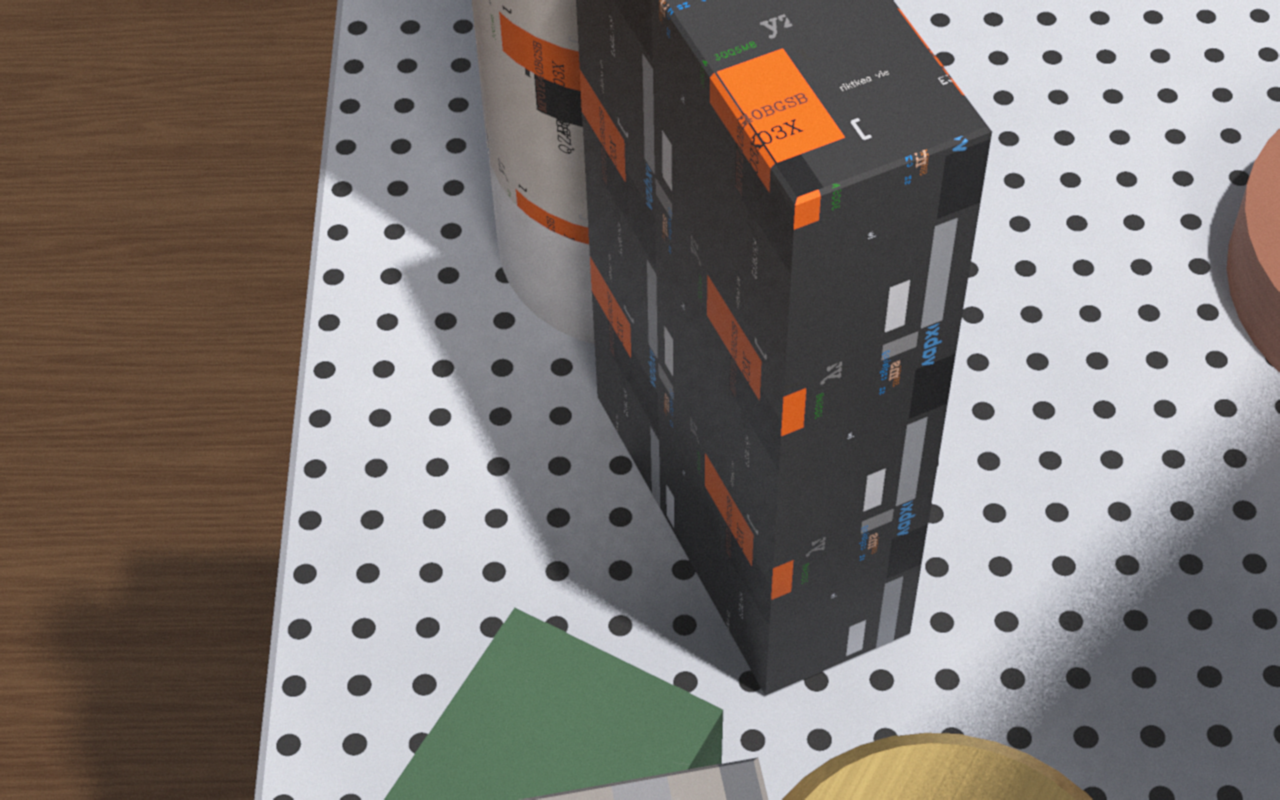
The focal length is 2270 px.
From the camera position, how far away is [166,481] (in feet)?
5.120

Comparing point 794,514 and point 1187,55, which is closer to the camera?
point 794,514

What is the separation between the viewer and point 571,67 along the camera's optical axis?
0.496 metres

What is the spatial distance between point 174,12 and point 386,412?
1.331 m

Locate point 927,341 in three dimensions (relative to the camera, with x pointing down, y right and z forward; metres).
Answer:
(-0.011, 0.054, 0.429)

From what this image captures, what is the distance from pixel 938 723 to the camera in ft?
1.686

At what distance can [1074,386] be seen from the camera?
1.861 feet

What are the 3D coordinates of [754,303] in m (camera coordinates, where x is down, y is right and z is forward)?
(-0.018, 0.021, 0.418)

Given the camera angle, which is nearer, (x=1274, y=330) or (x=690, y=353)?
(x=690, y=353)

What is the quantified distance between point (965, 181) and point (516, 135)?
161 millimetres

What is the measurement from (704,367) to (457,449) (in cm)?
11.2

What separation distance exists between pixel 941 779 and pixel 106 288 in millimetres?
1367

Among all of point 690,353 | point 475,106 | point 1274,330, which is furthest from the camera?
point 475,106

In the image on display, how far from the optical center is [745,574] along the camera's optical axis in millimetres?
495

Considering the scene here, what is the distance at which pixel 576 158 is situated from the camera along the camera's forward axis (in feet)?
1.707

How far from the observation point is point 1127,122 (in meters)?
0.618

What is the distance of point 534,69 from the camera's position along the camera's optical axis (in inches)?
19.80

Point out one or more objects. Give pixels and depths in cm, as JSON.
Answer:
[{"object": "box", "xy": [781, 298], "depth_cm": 40.2}]
